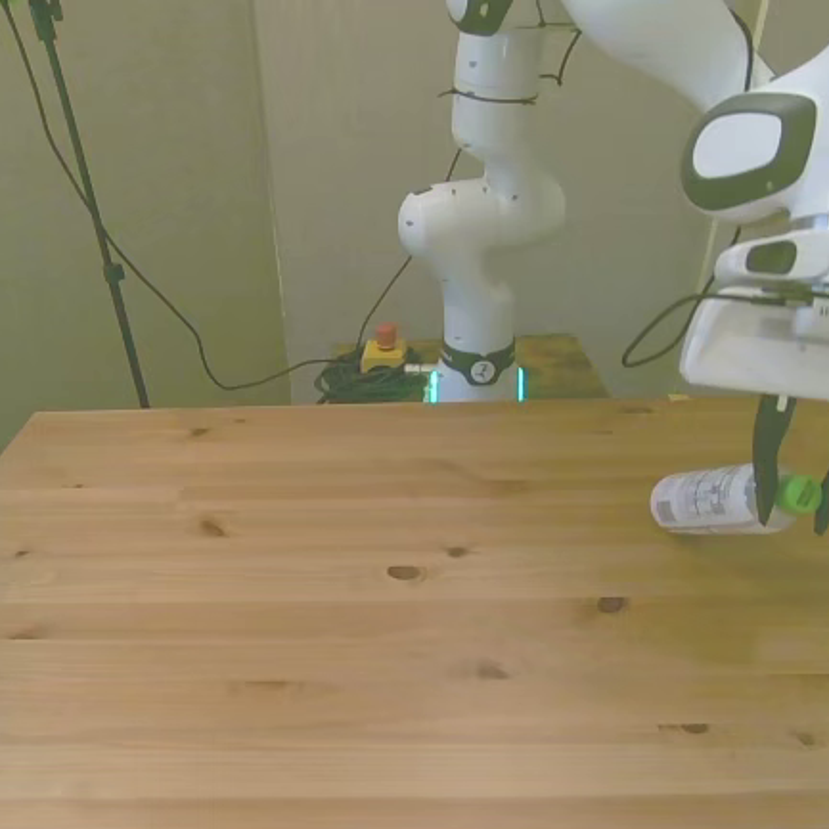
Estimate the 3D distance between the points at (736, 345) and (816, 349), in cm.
5.3
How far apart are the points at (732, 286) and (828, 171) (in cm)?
9.2
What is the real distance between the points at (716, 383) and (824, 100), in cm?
20.2
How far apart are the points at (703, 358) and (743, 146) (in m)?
0.15
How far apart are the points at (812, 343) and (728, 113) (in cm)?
18.1
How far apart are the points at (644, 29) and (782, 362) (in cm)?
33.6
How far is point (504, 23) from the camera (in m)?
0.80
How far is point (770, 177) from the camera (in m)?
0.53
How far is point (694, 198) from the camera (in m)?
0.59
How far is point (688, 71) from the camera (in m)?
0.69
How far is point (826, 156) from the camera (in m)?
0.51
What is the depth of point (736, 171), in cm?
55.2
